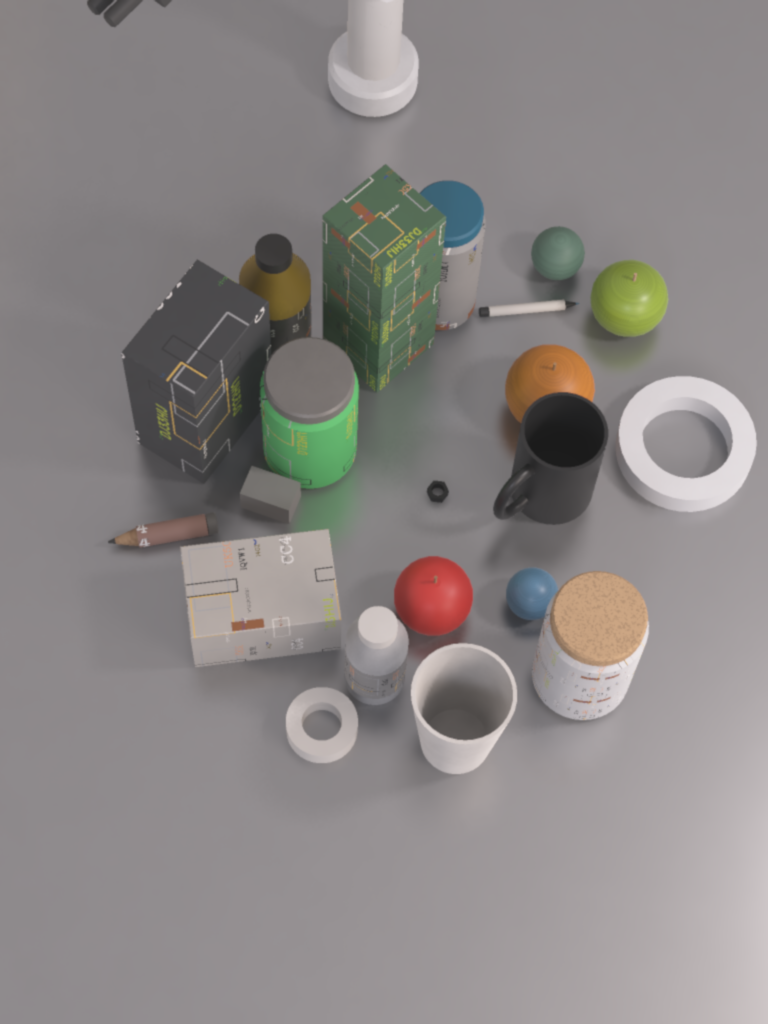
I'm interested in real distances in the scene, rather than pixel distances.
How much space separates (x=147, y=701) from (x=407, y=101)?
612 millimetres

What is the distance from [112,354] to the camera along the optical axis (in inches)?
71.83

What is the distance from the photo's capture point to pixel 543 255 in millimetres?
1832

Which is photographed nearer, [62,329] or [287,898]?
[287,898]

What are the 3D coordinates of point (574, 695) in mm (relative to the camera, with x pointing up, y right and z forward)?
(-142, 148, 1646)

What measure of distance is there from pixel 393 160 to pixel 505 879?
66.4 centimetres

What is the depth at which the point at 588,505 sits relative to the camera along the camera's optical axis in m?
1.778

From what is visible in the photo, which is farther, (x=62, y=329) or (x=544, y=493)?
(x=62, y=329)

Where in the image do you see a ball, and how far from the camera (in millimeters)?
(530, 593), 1700 millimeters

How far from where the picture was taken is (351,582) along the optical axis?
1.744 meters

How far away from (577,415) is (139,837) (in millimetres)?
487

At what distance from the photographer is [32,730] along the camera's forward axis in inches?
66.35

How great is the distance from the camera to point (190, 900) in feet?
5.358

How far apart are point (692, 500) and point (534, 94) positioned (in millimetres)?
435

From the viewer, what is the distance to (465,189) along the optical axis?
1.723 metres

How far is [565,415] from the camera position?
1733 millimetres

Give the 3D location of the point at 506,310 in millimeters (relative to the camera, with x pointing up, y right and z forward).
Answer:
(175, 106, 1843)

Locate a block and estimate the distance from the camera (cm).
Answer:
(270, 494), 174.4 cm

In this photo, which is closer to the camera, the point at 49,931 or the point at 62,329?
the point at 49,931
